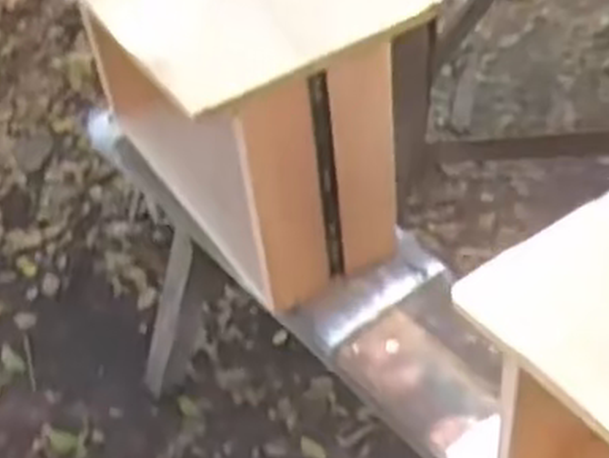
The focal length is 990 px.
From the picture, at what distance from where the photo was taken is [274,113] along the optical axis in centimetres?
106.4

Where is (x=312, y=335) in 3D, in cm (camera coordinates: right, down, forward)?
(1.0, 13.5, 124.5)

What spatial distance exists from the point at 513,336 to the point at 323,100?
1.317 ft

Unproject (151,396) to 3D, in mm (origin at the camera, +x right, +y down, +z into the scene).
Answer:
(-256, 280, 1628)

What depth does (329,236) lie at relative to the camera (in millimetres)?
1230

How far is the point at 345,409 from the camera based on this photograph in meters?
1.610

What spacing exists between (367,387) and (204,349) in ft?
1.821

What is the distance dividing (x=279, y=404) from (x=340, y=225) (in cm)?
51.0

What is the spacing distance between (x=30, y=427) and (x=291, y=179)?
766 mm

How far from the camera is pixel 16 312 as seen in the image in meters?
1.795

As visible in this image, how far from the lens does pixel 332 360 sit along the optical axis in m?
1.239

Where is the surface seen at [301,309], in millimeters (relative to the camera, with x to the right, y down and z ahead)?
(-4, 104, 1261)

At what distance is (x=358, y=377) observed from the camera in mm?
1216

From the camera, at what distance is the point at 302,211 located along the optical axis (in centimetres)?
118.0

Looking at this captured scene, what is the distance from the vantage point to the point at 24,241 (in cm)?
190.4

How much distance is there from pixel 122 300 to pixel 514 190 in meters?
0.778

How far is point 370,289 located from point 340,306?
0.155ft

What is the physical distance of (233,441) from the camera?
1.596 meters
